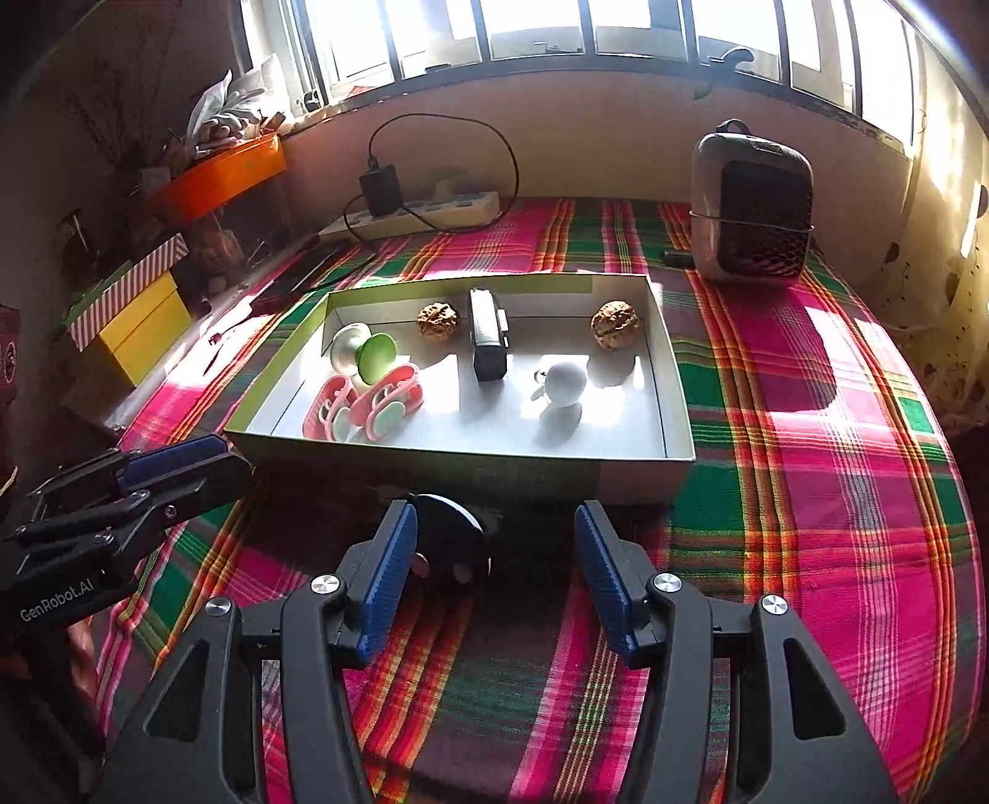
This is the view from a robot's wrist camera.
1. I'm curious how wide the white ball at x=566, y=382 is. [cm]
2cm
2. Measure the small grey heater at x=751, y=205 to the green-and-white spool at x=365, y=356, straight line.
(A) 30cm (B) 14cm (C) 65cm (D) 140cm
(A)
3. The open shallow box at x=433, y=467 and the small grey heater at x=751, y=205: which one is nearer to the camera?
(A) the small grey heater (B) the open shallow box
(B)
